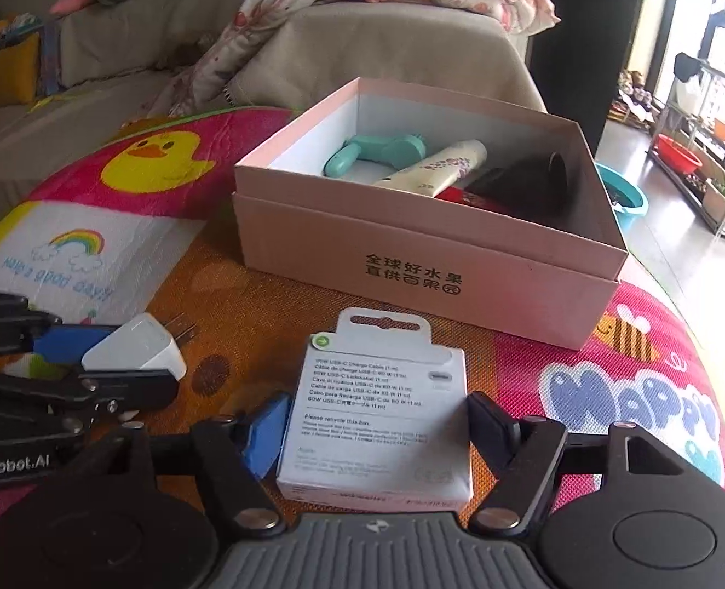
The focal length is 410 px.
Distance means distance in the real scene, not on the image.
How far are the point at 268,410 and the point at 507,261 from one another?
0.405ft

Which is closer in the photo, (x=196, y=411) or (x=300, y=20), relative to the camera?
(x=196, y=411)

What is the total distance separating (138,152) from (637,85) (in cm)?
354.6

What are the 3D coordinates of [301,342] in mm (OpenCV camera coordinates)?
(-30, 24, 200)

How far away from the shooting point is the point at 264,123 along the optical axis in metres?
0.392

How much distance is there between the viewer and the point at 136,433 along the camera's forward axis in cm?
7.6

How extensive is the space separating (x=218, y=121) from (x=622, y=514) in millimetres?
457

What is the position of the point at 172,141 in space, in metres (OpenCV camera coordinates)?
(-0.197, -0.159, 0.370)

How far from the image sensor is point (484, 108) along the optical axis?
0.308 metres

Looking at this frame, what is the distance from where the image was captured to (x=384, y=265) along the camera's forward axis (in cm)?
20.2

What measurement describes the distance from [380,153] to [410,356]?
0.233m

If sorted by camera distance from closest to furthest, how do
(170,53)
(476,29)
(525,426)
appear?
(525,426) < (476,29) < (170,53)

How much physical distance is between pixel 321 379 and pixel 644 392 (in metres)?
0.175

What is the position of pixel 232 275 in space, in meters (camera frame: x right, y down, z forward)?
(-0.077, -0.011, 0.234)

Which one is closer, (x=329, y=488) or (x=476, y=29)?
(x=329, y=488)

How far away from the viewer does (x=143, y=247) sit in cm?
25.1

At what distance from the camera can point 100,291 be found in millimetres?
220

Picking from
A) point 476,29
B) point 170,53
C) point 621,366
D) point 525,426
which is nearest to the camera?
point 525,426

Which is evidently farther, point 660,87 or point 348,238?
point 660,87

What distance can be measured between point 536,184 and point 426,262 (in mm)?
132

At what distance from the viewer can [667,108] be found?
183.5 centimetres

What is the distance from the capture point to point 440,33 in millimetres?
357

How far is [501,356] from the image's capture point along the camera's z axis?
0.650 feet
